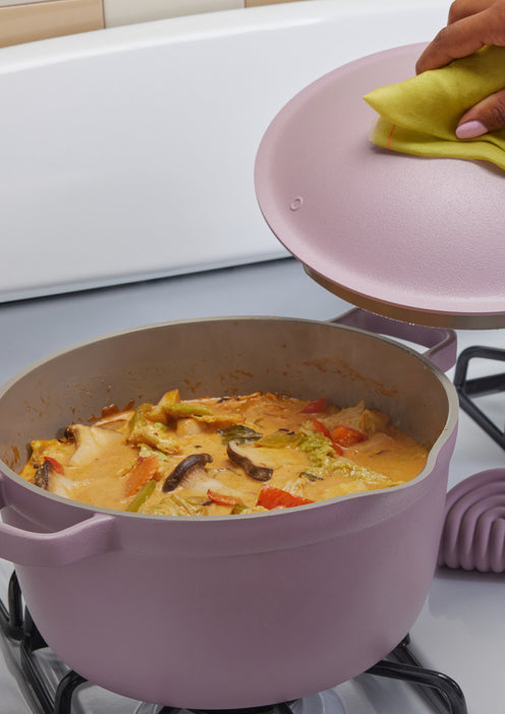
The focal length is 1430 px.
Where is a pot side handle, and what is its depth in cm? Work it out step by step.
Location: (407, 333)
Edges: (335, 317), (456, 352)
Apparent span = √((456 - 335)² + (352 - 317)²) = 126 px
Physical span ≈ 8.5 cm
Distance = focal length · physical span / apparent span = 1430 · 8.5 / 126 = 96.5 cm
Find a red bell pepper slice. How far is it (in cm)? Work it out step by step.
Location: (279, 498)
Edges: (259, 496), (313, 502)
Apparent span = √((313 - 259)² + (502 - 496)²) = 54 px
Physical span ≈ 3.1 cm
Distance = focal length · physical span / apparent span = 1430 · 3.1 / 54 = 82.1 cm
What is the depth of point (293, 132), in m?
0.92
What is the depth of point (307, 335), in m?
0.94
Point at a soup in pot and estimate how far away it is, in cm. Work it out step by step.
Location: (225, 457)
Edges: (26, 463), (424, 448)
Apparent span = √((424 - 26)² + (463 - 448)²) = 398 px
Physical span ≈ 25.0 cm
Distance = focal length · physical span / apparent span = 1430 · 25.0 / 398 = 89.8 cm
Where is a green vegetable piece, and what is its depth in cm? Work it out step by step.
Location: (186, 410)
Edges: (163, 408), (211, 411)
Apparent span = √((211 - 163)² + (411 - 408)²) = 48 px
Physical span ≈ 3.1 cm
Distance = focal length · physical span / apparent span = 1430 · 3.1 / 48 = 92.4 cm
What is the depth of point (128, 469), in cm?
88.9
